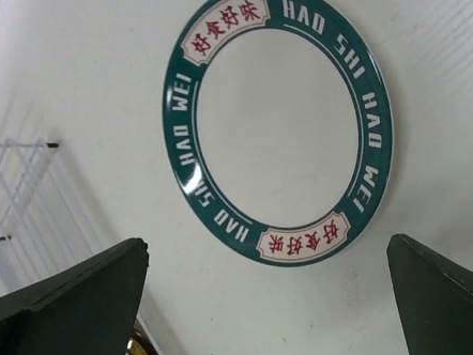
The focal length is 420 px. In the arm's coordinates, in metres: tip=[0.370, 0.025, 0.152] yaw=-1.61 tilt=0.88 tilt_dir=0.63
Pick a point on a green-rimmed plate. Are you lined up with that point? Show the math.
Green-rimmed plate: at (279, 124)
Going straight down, the gripper lands at: (398, 185)
Offset right in the image ≈ -0.082 m
Offset up in the image ≈ 0.032 m
Image right, in the arm's axes = (cos(yaw), sin(yaw)) = (cos(-1.61), sin(-1.61)) = (-0.039, -0.999)
Image up, in the arm's axes = (-sin(yaw), cos(yaw)) = (0.999, -0.039)
Move = offset right × image right + offset up × image up = -0.082 × (-0.039, -0.999) + 0.032 × (0.999, -0.039) = (0.035, 0.081) m
Goal = tip + move = (0.370, 0.025) + (0.035, 0.081) = (0.405, 0.106) m
Length of the move = √(0.035² + 0.081²) = 0.088 m
Lined up (within 0.02 m)? 0.088 ≥ 0.02, so no
